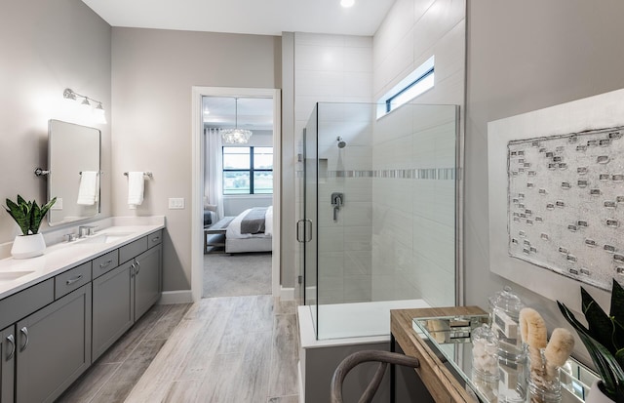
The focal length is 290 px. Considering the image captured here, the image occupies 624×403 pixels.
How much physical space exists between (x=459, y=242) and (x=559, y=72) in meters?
0.96

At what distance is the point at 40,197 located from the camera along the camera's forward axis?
7.43 feet

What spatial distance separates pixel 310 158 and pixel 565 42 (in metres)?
1.69

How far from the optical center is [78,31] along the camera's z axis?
8.70 feet

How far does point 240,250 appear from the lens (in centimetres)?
532

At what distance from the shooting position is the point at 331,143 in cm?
217

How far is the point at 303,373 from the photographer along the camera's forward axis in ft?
5.39

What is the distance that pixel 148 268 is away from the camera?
293cm

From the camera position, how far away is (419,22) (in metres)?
2.14

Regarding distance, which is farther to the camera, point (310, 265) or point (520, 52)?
point (310, 265)

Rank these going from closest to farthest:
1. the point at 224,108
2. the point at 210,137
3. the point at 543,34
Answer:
1. the point at 543,34
2. the point at 224,108
3. the point at 210,137

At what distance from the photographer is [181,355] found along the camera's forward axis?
7.54 feet

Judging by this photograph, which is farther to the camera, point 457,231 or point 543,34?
point 457,231

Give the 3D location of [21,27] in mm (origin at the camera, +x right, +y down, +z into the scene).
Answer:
(-2077, -1243, 2066)

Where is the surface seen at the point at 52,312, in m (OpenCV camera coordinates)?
(-1.50, 0.64, 1.67)

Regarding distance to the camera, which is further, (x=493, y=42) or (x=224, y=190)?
(x=224, y=190)

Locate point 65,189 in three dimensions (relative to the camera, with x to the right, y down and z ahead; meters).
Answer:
(-2.14, -0.10, 2.51)

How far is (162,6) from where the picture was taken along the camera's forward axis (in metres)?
2.75

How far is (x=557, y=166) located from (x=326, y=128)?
1391 millimetres

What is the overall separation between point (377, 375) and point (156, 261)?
2.81m

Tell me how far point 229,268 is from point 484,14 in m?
4.34

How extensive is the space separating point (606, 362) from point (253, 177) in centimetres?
763

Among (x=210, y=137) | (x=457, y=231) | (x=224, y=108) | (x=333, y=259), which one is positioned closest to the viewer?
(x=457, y=231)
